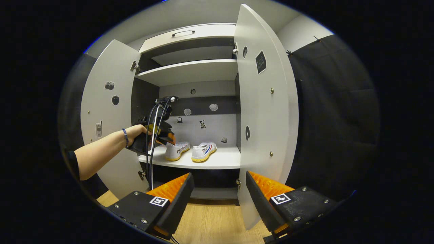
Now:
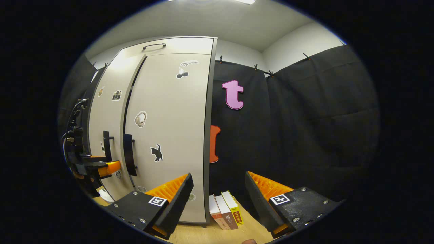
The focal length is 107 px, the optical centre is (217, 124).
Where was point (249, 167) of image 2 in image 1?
hidden
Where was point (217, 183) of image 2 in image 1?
hidden
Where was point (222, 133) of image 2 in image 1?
hidden
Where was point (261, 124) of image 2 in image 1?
hidden
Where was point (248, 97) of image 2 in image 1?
hidden
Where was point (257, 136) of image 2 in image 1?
hidden
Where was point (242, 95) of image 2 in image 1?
hidden
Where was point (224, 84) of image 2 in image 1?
hidden
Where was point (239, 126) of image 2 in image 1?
hidden
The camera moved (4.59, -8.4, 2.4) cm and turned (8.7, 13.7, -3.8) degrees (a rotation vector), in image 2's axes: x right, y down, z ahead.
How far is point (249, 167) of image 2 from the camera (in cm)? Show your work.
Match in image 1: hidden, so can't triangulate
Depth by eye ≈ 76.6 cm
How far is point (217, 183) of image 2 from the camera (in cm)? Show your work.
Match in image 1: hidden, so can't triangulate
Depth by eye ≈ 68.2 cm
